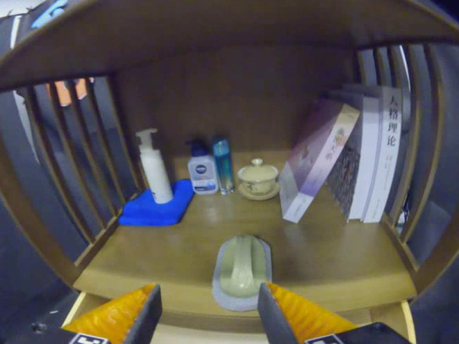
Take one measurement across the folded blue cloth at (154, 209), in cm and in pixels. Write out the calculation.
Physical size ≈ 17.1 cm
Edge pixels: (118, 221), (192, 197)
Apparent size = √((192 − 118)² + (221 − 197)²) = 78 px
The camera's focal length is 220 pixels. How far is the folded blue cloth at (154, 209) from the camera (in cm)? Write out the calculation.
Distance = focal length × physical size / apparent size = 220 × 17.1 / 78 = 48.2 cm
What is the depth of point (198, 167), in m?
0.47
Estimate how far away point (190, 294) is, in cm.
27.3
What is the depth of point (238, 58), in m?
0.35
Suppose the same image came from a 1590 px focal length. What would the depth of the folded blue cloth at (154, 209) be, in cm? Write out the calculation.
Distance = focal length × physical size / apparent size = 1590 × 17.1 / 78 = 348.6 cm
